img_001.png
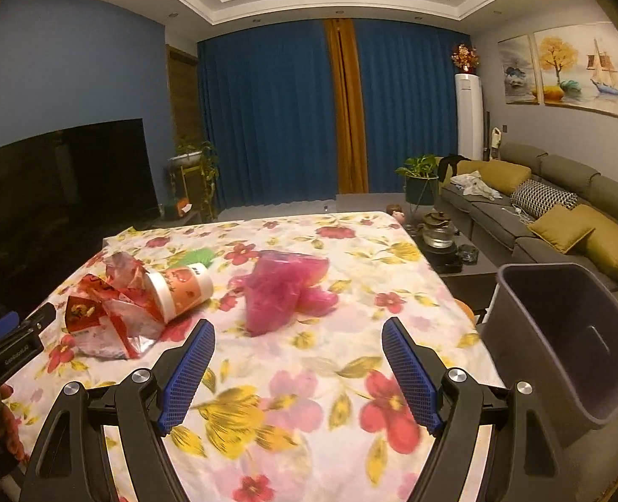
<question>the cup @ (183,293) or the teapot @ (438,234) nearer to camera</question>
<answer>cup</answer>
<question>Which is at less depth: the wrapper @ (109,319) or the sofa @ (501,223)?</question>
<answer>wrapper</answer>
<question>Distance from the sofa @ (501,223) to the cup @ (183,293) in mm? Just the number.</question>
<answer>1880</answer>
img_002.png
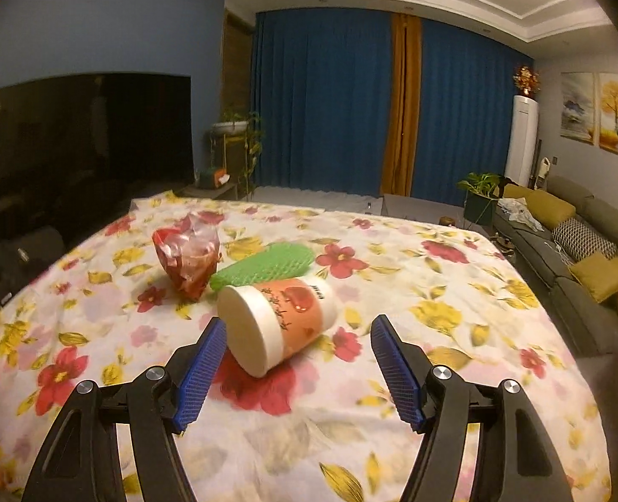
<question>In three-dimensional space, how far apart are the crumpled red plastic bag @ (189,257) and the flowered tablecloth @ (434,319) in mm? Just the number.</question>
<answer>263</answer>
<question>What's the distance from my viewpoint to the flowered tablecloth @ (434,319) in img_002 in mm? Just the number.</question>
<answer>251</answer>
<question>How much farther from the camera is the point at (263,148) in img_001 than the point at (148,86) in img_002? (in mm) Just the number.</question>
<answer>2002</answer>
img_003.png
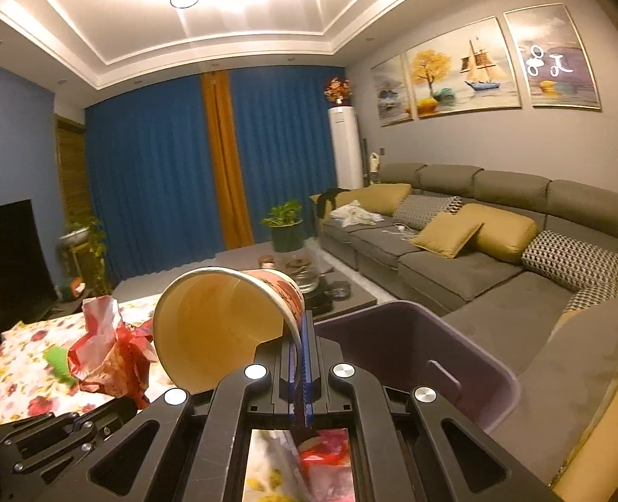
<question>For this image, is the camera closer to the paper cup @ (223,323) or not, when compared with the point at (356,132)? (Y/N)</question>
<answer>Y</answer>
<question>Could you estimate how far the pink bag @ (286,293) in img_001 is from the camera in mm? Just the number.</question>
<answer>287</answer>
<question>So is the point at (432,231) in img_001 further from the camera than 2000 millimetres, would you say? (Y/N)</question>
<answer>N</answer>
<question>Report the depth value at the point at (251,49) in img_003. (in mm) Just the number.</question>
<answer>2337</answer>
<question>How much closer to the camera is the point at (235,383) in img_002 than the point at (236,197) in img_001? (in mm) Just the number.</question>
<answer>3136</answer>
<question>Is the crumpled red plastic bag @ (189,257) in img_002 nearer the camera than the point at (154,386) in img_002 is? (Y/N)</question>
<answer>N</answer>
